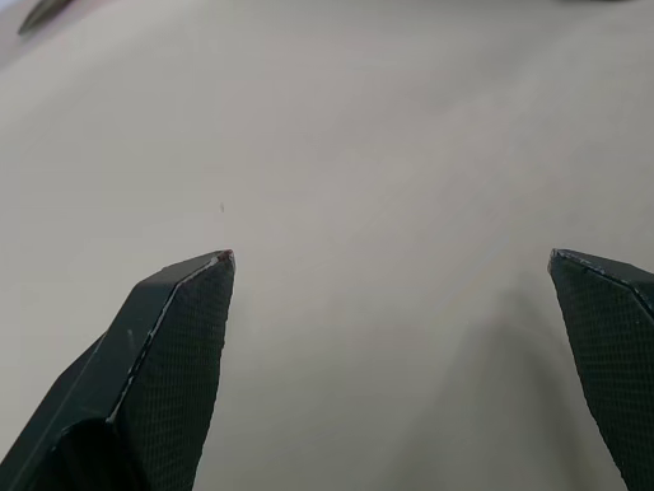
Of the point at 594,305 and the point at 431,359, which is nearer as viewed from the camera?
the point at 594,305

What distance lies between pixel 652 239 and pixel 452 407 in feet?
0.19

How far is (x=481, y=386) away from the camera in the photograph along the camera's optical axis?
10.0cm

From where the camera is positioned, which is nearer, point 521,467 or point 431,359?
point 521,467

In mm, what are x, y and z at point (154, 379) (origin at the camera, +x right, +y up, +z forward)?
(-22, -17, 66)

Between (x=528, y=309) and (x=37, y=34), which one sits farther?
(x=37, y=34)

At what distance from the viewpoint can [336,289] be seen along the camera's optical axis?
126 mm

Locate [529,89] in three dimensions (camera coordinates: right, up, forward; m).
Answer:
(0.063, 0.048, 0.151)

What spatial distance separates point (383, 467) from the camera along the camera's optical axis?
3.78 inches

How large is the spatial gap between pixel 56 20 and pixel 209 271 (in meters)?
0.43

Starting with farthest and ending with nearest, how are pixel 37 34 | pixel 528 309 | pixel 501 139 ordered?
pixel 37 34 > pixel 501 139 > pixel 528 309

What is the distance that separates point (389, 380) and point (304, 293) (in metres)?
0.03

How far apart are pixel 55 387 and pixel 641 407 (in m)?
0.08

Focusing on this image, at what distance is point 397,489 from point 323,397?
2.4 cm

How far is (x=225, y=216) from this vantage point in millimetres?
159

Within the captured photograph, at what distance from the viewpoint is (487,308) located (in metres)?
0.11

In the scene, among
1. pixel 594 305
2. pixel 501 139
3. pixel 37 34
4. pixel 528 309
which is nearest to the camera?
pixel 594 305

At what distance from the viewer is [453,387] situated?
0.10 m

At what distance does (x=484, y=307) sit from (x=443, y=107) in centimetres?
7.6

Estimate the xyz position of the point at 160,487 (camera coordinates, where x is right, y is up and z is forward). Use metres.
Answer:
(-0.021, -0.031, 0.066)

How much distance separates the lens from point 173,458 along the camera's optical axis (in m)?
0.07

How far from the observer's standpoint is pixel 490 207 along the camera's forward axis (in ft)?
0.42

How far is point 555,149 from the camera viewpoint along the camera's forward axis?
13.2cm
